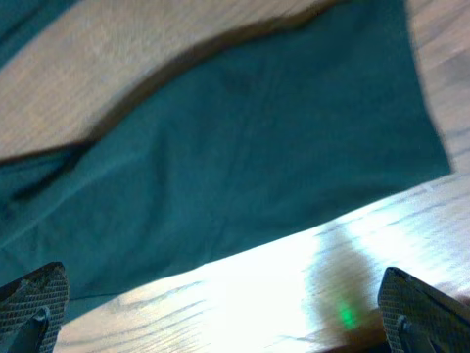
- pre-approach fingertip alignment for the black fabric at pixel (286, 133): right by 1.6 inches / up by 0.4 inches
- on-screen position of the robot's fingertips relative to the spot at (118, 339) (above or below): above
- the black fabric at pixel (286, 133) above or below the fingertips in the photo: above
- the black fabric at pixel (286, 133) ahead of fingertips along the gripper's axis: 5.0 inches
